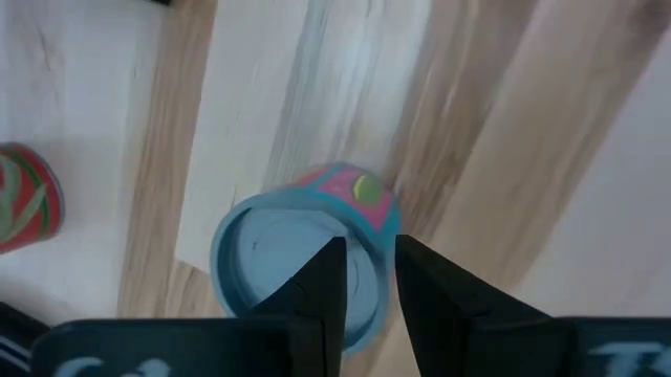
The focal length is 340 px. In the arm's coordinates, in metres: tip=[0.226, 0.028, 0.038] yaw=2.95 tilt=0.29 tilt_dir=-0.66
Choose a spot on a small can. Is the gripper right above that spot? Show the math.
Small can: at (31, 195)
Spot straight below the gripper: (371, 246)
Gap right in the picture ≈ -0.207 m
Gap up in the picture ≈ -0.003 m
Picture right, in the arm's axes = (cos(yaw), sin(yaw)) = (cos(2.95), sin(2.95)) = (-0.982, 0.190)
Picture up, in the arm's axes = (-sin(yaw), cos(yaw)) = (-0.190, -0.982)
Move = gap right × picture right + gap up × picture up = -0.207 × (-0.982, 0.190) + (-0.003) × (-0.190, -0.982) = (0.204, -0.036) m
Goal = tip + move = (0.226, 0.028) + (0.204, -0.036) = (0.430, -0.008) m
Distance to move = √(0.204² + (-0.036)²) = 0.207 m
Lined up (within 0.02 m)? 0.207 ≥ 0.02, so no
